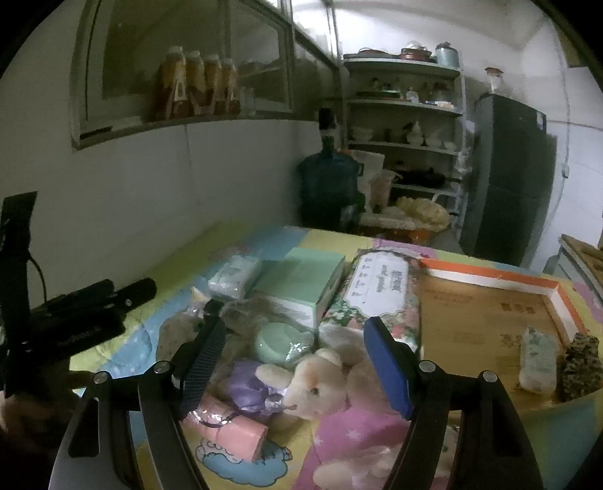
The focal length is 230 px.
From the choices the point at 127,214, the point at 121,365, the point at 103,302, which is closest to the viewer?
the point at 103,302

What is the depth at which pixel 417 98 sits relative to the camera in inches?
57.05

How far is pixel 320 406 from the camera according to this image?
0.459 ft

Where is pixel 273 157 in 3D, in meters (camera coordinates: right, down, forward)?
(-0.086, -0.358, 0.779)

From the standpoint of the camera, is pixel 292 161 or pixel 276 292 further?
pixel 292 161

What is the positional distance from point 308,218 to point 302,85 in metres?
0.838

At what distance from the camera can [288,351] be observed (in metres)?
0.166

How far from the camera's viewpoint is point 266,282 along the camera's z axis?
0.220 meters

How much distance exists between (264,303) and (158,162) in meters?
0.366

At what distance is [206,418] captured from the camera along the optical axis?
0.131 metres

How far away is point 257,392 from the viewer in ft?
0.488

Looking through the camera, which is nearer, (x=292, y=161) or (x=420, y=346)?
(x=420, y=346)

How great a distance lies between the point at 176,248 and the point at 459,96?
6.975 ft

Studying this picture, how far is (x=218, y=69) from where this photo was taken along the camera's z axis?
1.382ft

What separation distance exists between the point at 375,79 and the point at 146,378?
2.360m

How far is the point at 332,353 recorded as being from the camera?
0.537 feet

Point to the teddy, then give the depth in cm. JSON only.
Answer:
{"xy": [320, 385], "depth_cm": 14.7}

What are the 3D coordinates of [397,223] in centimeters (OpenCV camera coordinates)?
(42.2, -14.2, 90.9)
